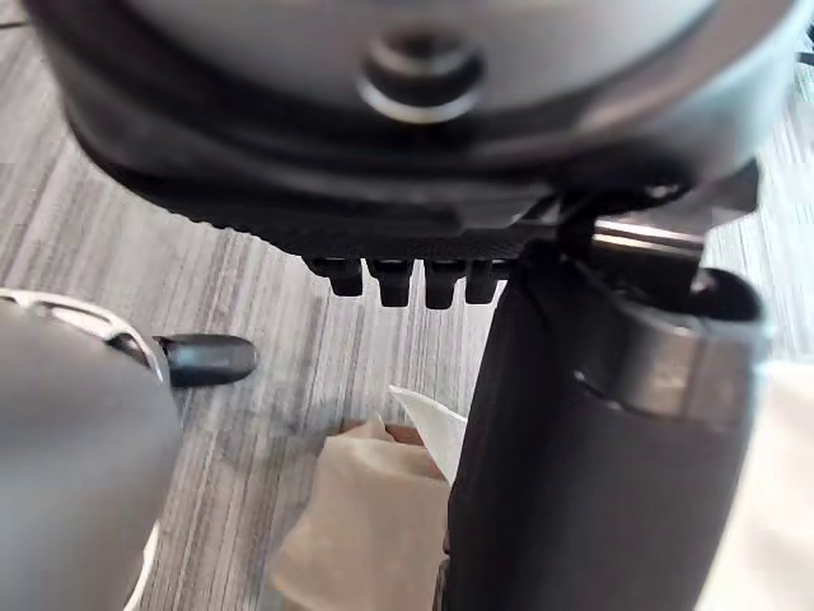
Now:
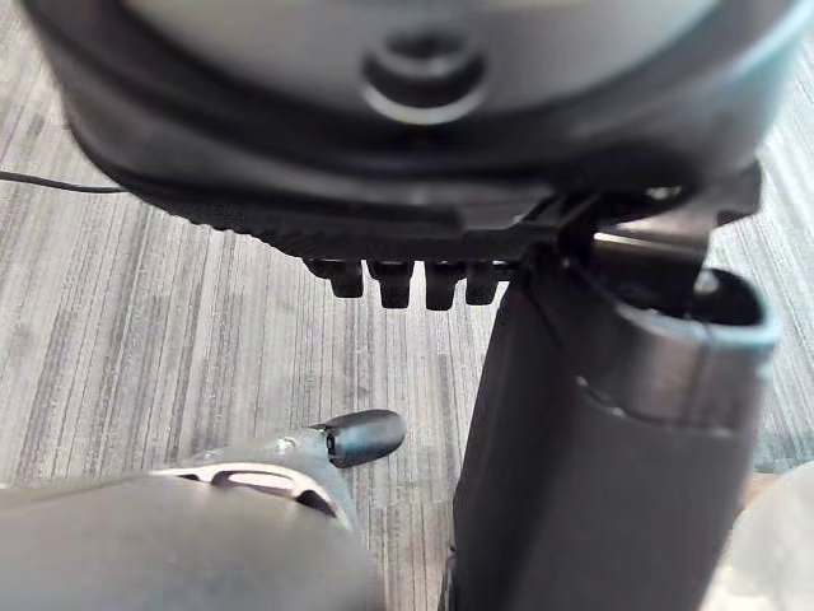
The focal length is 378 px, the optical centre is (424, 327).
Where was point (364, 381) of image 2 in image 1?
[224, 304]
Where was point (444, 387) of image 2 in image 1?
[310, 328]
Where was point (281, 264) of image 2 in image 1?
hidden
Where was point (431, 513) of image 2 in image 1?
[265, 445]
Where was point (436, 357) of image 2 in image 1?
[311, 295]
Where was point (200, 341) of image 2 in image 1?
[39, 219]
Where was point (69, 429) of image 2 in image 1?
out of view
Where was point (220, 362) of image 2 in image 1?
[58, 246]
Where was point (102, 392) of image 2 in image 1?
out of view
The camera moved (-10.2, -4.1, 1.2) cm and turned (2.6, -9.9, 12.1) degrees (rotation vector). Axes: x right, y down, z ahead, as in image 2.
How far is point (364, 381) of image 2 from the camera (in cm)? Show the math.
In image 1: (224, 304)
Lens distortion: small
With the camera's turn undone = (224, 304) rotated by (-2.6, 9.9, -12.1) degrees = (302, 355)
Shift in x = 302 − 364 = -62 px
Pixels from centre = 302 − 424 = -122 px
Depth = (focal length × move right − pixels from centre × move ahead) ÷ shift = (378 × (-10.2) − (-122) × 1.2) ÷ (-62) = (-3855.6 − (-146.4)) ÷ (-62) = -3709.2 ÷ (-62) = 59.8 cm
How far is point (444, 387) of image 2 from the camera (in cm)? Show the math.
In image 1: (310, 328)
Lens distortion: small
With the camera's turn undone = (310, 328) rotated by (-2.6, 9.9, -12.1) degrees = (382, 361)
Shift in x = 382 − 444 = -62 px
Pixels from centre = 382 − 424 = -42 px
Depth = (focal length × move right − pixels from centre × move ahead) ÷ shift = (378 × (-10.2) − (-42) × 1.2) ÷ (-62) = (-3855.6 − (-50.4)) ÷ (-62) = -3805.2 ÷ (-62) = 61.4 cm
